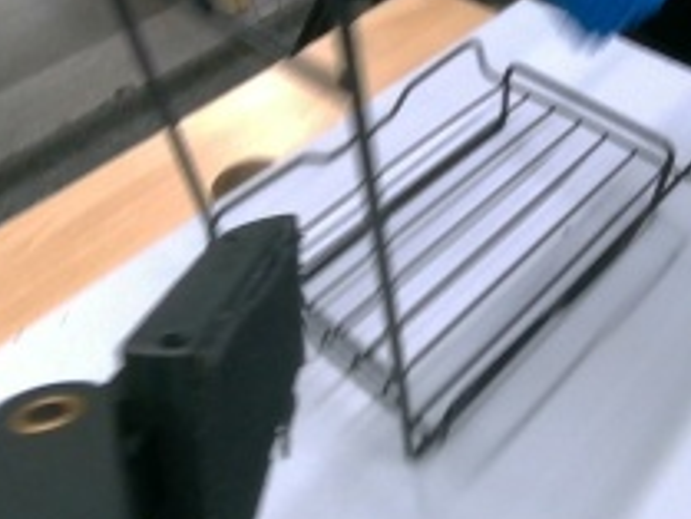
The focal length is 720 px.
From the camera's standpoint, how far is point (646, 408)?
303mm

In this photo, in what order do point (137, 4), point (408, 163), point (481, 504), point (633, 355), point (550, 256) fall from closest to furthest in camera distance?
point (481, 504) < point (633, 355) < point (550, 256) < point (408, 163) < point (137, 4)

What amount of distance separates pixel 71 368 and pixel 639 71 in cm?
37.7

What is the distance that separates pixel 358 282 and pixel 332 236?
3.5 centimetres

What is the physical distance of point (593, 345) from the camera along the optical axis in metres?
0.326

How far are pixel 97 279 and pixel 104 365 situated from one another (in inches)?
2.92

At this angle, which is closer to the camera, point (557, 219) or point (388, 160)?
point (557, 219)

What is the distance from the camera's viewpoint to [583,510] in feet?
0.918

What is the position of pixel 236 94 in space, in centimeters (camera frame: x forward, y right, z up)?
(50.3, -7.3, 11.4)

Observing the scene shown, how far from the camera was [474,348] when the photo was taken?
33.3 centimetres

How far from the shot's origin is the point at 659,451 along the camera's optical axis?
291mm

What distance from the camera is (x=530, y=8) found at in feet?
1.661

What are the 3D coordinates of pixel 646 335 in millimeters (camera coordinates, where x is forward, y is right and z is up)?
(326, 143, -36)

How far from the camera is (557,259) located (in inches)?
14.23

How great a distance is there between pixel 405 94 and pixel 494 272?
0.459 feet

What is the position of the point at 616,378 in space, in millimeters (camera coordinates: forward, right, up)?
(314, 123, -54)

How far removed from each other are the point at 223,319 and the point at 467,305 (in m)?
0.283

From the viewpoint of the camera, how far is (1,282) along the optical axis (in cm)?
41.4

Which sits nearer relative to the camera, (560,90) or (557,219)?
(557,219)

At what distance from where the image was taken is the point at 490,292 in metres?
0.353

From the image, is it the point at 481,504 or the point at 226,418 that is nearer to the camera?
the point at 226,418

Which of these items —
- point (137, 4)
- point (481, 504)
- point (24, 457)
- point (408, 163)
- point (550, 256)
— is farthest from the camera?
point (137, 4)

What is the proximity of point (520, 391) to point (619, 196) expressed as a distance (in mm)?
138
